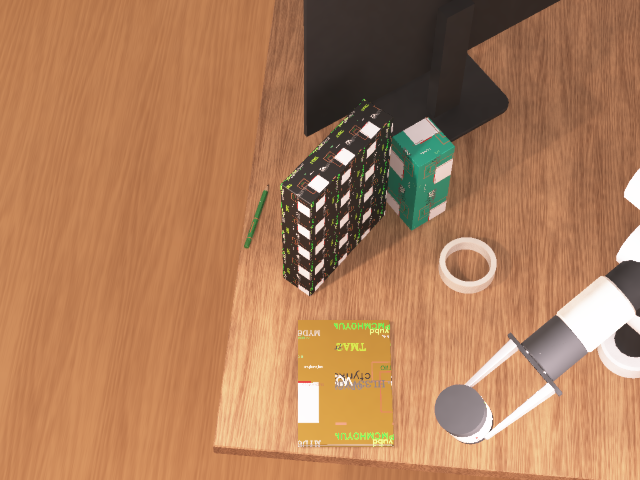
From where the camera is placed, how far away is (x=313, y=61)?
2.17 meters

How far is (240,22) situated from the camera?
3.65 meters

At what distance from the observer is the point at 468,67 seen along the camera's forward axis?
2543 mm

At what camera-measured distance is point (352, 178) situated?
2153mm

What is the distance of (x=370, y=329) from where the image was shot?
2.26m

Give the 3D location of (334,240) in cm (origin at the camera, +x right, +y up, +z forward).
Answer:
(2.3, -0.1, 224.7)

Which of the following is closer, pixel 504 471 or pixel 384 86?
pixel 504 471

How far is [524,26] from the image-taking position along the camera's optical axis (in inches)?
102.64

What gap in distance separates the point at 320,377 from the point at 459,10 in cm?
62.9

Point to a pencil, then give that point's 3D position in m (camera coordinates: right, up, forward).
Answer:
(256,218), at (-0.107, 0.036, 2.374)

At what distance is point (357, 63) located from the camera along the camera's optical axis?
2.25 m

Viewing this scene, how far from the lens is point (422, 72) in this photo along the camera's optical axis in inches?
94.24

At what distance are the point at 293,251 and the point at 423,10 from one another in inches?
17.23

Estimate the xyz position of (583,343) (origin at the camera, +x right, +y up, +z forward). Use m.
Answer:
(0.331, -0.130, 1.768)

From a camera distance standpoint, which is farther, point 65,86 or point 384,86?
point 65,86

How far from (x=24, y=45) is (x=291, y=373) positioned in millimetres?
1705

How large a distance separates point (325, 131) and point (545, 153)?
0.39m

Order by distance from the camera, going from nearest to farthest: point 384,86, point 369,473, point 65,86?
point 384,86 < point 369,473 < point 65,86
